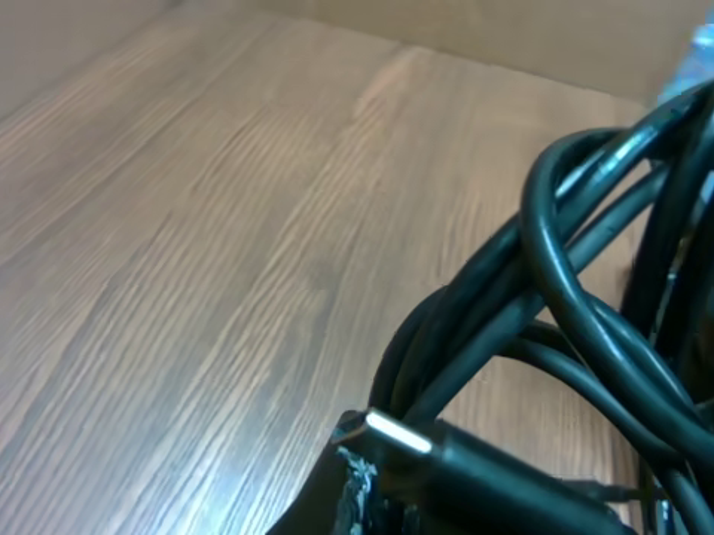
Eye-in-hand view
Prompt: What is the distance between the camera and the spot at pixel (200, 245) in centimeters?
Response: 49.7

Prompt: Please tell me the depth of the spot at pixel (491, 204) as seen from the camera. In centimeters, please.
Response: 56.7

Prompt: How far does the spot at pixel (432, 220) lie from the point of view of this shot in centimeters?
Response: 54.3

Prompt: The spot at pixel (214, 403) and the spot at pixel (580, 204): which of them is farther from the lens?
Response: spot at pixel (214, 403)

Prompt: I'd like the distance from the camera to the spot at pixel (502, 107). In centimeters, please.
Response: 71.0

Prompt: How far off is the spot at pixel (274, 231) from whoever took this picture in centimeters?
Response: 51.7

Prompt: Please determine how far apart the spot at pixel (502, 107) and the spot at pixel (580, 204) are. In centimeters, please.
Response: 69.3

Prompt: Between the spot at pixel (200, 245) and the spot at pixel (214, 403), what's the distance in centimeters?
Response: 17.1

